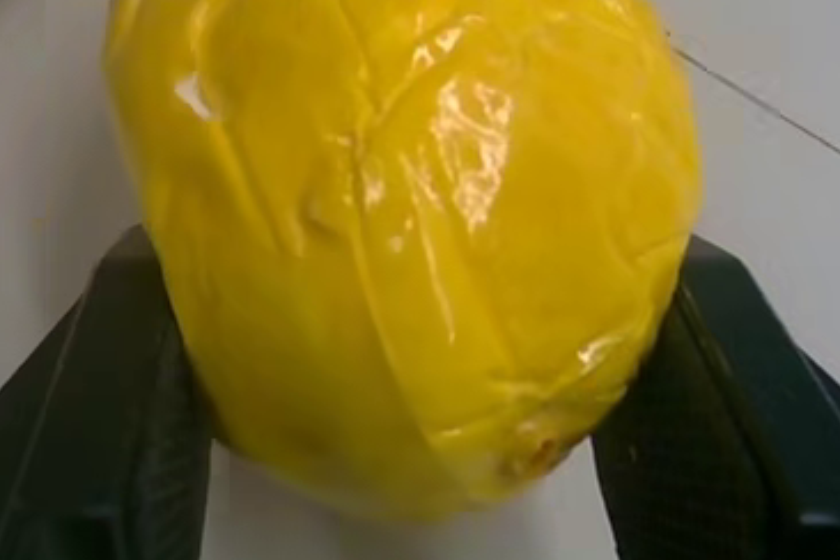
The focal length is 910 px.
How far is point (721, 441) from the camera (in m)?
0.063
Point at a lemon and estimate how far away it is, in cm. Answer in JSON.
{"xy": [398, 88], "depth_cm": 6.3}
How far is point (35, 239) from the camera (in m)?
0.121
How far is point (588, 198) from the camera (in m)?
0.066
